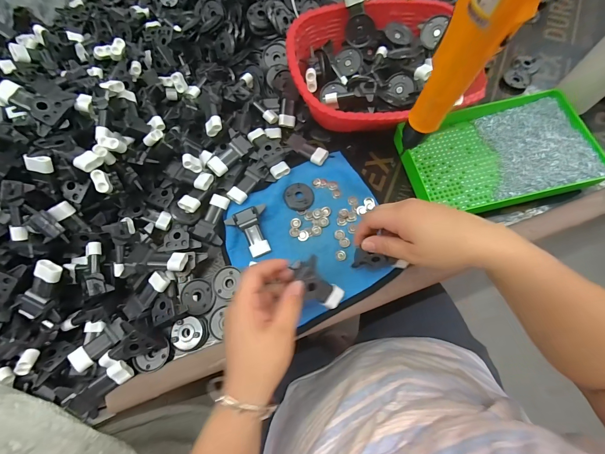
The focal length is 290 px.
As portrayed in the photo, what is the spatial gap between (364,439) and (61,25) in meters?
0.731

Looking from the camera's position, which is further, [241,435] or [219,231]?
[219,231]

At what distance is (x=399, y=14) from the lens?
0.429m

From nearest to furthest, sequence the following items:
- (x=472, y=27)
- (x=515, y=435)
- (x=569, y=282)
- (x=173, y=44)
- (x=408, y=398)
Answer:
(x=472, y=27)
(x=515, y=435)
(x=569, y=282)
(x=408, y=398)
(x=173, y=44)

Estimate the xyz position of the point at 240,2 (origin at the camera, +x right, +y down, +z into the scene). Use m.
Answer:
(-0.097, -0.350, 0.454)

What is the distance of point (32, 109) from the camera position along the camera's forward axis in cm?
32.3

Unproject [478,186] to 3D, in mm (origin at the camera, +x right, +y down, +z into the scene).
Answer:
(240, -55, 399)

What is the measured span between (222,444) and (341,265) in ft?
0.713

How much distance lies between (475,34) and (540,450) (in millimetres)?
292

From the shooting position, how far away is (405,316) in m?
0.574

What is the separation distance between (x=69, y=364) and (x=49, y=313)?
62mm

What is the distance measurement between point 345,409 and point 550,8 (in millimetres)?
755

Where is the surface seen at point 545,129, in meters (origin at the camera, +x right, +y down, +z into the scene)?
(0.341, -0.136, 0.409)

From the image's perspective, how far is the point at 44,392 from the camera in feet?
1.069

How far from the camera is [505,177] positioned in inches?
15.67

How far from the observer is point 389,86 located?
1.357 feet

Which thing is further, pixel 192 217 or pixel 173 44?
pixel 173 44

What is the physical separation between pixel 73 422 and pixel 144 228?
22.6 cm

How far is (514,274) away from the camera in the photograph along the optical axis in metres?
0.249

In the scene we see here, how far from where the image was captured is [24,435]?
0.303 m

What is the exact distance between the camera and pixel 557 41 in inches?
19.89

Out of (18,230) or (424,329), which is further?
(424,329)

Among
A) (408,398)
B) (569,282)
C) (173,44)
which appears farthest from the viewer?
(173,44)
